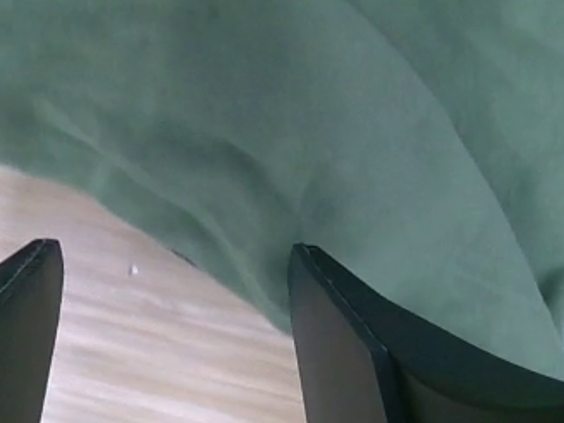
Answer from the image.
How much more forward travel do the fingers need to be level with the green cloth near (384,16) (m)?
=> That'd be 0.036 meters.
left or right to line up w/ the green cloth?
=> For the green cloth, it's right.
